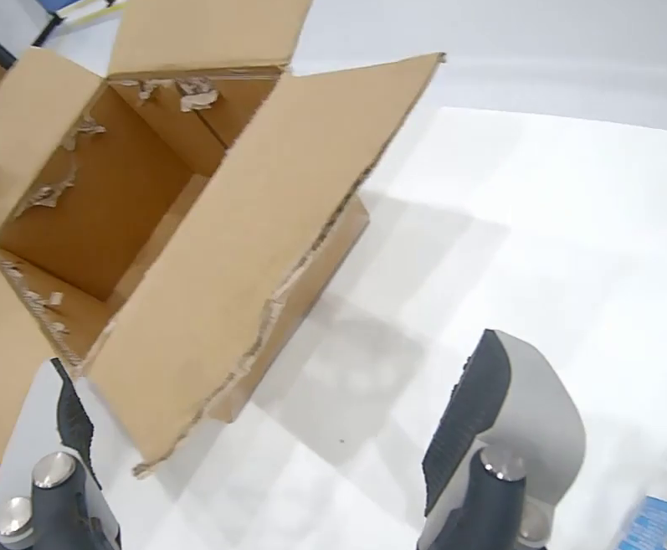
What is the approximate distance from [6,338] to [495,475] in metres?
0.356

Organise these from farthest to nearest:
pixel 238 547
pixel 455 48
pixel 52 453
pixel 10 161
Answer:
pixel 455 48, pixel 10 161, pixel 238 547, pixel 52 453

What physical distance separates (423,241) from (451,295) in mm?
56

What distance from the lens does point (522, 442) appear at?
8.2 cm

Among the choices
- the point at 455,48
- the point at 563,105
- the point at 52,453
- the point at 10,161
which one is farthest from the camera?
the point at 455,48

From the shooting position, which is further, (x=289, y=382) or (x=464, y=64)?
(x=464, y=64)

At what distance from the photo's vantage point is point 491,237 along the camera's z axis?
0.329 m

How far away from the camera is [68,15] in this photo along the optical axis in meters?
3.570

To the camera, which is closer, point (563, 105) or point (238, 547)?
point (238, 547)

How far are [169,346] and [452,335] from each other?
0.200m

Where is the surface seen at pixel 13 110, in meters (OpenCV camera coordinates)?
(-0.371, -0.191, 0.440)

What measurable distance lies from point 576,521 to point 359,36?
1.846m

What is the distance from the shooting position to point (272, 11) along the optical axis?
289mm

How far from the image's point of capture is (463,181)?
1.195 ft

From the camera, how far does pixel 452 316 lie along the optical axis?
12.28 inches

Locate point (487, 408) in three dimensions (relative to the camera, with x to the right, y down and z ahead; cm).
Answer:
(3.2, 2.9, 8.8)

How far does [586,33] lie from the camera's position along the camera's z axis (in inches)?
48.81

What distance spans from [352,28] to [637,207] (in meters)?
1.767

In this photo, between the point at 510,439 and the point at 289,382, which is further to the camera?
the point at 289,382

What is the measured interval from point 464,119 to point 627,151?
135 mm

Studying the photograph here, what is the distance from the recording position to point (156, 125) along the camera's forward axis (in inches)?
18.81

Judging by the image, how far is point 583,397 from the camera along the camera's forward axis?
25.2 cm

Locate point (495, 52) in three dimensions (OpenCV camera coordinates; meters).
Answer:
(0.497, -0.679, 1.355)
